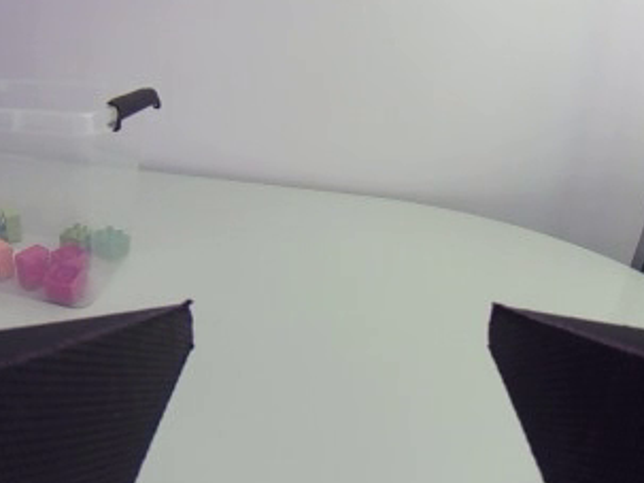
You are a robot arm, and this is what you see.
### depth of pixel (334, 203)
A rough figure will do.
74 cm

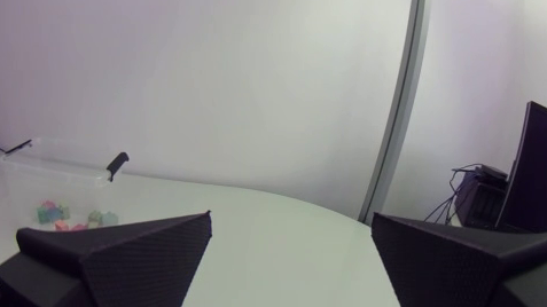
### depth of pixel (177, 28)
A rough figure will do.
71 cm

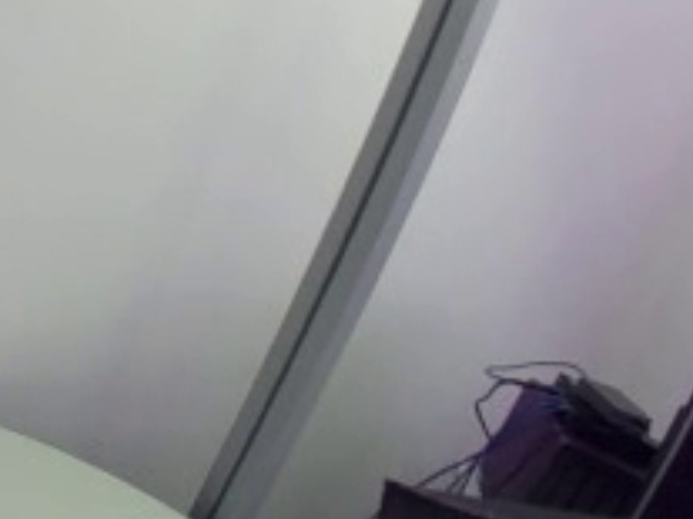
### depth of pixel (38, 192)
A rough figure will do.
76 cm

